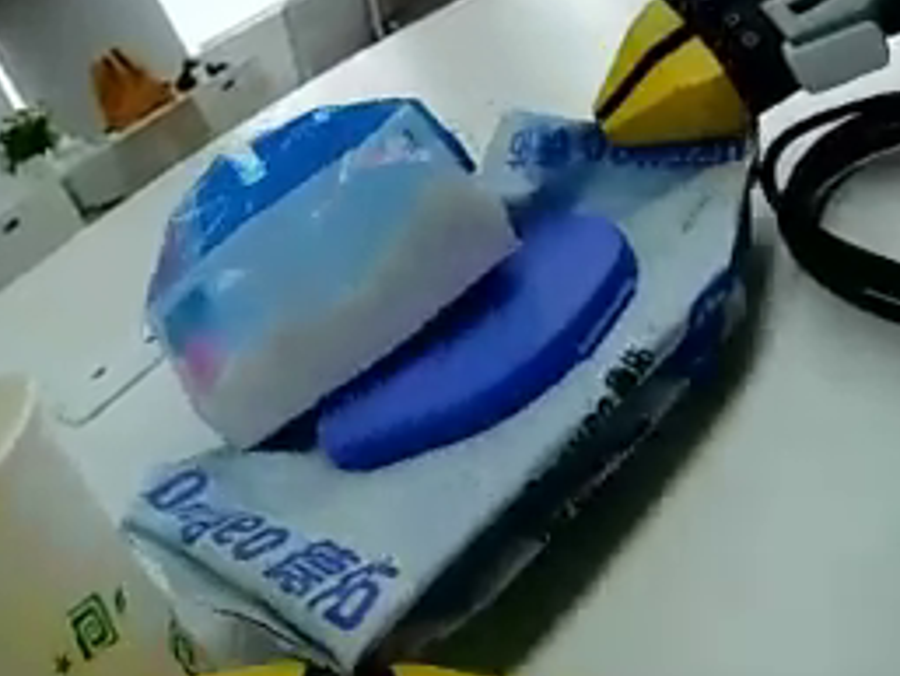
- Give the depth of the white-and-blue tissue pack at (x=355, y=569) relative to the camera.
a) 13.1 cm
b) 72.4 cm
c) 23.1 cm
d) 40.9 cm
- a
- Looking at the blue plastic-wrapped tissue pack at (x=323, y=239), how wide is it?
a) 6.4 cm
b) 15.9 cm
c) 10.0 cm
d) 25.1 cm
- c
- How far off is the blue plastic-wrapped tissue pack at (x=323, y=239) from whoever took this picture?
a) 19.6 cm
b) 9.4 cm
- a
